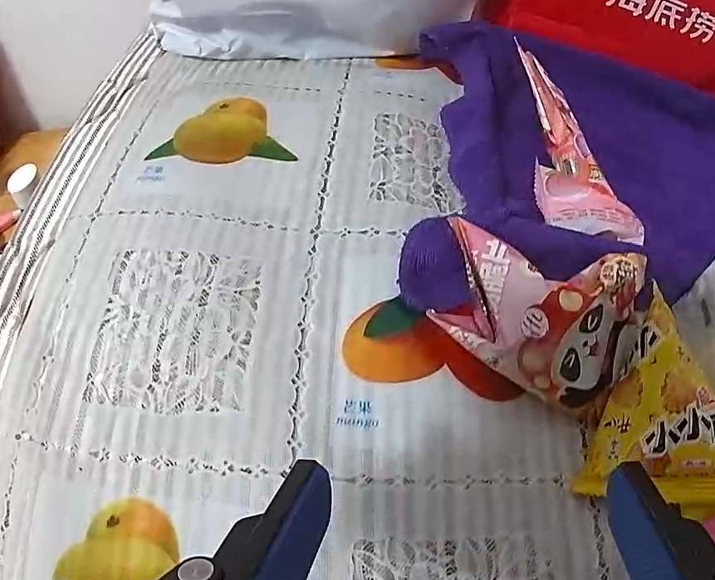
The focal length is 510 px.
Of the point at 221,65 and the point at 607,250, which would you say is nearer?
the point at 607,250

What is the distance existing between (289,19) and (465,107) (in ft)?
0.468

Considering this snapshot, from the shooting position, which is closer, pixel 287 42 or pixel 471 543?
pixel 471 543

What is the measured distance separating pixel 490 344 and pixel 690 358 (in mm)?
82

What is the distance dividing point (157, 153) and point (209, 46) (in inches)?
4.45

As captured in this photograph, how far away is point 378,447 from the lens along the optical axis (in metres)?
0.193

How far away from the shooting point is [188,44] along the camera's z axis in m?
0.334

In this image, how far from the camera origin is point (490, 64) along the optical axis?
0.313 meters

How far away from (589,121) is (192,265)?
0.280m

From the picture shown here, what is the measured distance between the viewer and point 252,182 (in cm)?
26.8

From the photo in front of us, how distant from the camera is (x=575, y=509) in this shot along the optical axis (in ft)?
0.590

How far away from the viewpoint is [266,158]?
11.01 inches

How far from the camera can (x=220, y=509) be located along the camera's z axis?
17.5 cm

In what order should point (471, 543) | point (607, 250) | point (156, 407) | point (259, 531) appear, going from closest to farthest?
point (259, 531) → point (471, 543) → point (156, 407) → point (607, 250)

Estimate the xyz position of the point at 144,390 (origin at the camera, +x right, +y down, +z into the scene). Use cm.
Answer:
(-9.2, 3.9, 20.1)

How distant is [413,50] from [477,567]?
1.098ft

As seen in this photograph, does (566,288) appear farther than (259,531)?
Yes

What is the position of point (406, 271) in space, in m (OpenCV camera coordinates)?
(0.021, -0.008, 0.223)

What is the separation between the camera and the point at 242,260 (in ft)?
0.785

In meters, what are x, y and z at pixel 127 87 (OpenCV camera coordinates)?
(-0.171, -0.145, 0.321)

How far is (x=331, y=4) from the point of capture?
11.80 inches

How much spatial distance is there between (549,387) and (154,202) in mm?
215

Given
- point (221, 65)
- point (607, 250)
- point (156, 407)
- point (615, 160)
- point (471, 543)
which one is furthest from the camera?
point (221, 65)
